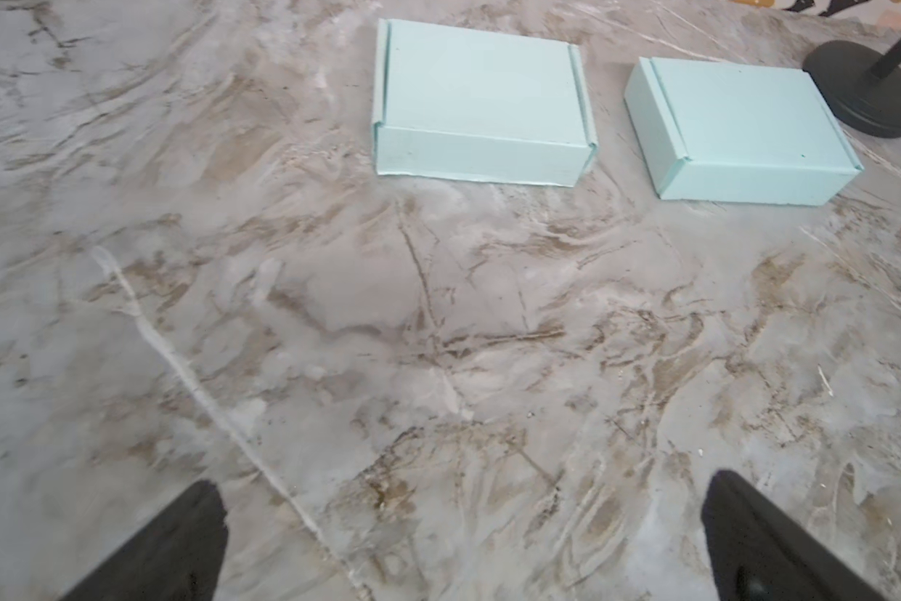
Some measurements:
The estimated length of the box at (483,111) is 15.6 centimeters.
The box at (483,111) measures 11.0 centimeters across.
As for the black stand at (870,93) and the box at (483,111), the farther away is the black stand.
